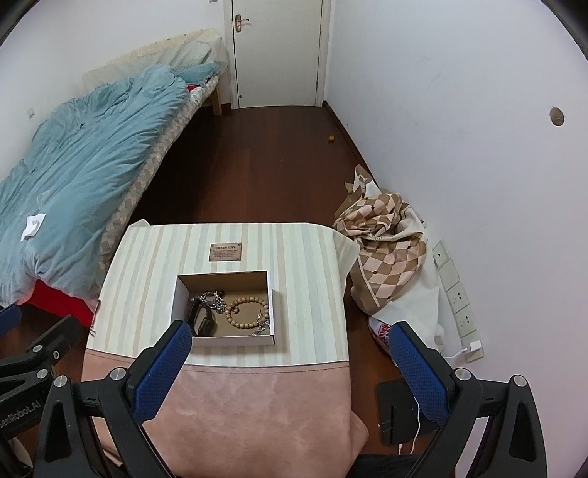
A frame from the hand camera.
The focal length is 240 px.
Judging by eye, the black watch seen at (x=203, y=321) is 389 millimetres from the camera.
For the surface at (x=228, y=281) versus the surface at (x=446, y=346), closer to the camera is the surface at (x=228, y=281).
As the crow flies, the black watch seen at (x=203, y=321) to the striped cloth seen at (x=303, y=270) is 233 millimetres.
The distance from the power strip seen at (x=459, y=297) to the open white cardboard box seen at (x=181, y=297) is 814 millimetres.
Seen from the camera, of the surface at (x=183, y=378) and the open white cardboard box seen at (x=181, y=297) the further one is the open white cardboard box seen at (x=181, y=297).
